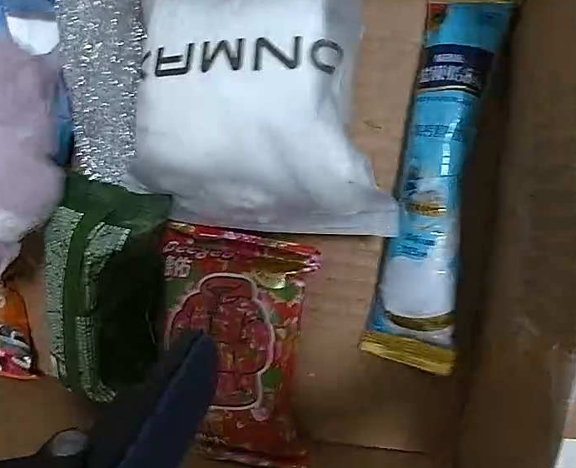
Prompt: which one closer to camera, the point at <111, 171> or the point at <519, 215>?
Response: the point at <519, 215>

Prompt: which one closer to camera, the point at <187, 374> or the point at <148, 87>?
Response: the point at <187, 374>

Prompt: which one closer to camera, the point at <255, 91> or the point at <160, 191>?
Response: the point at <255, 91>

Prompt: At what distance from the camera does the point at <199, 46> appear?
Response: 17.9 centimeters

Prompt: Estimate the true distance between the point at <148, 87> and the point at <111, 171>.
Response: 4.7 centimeters

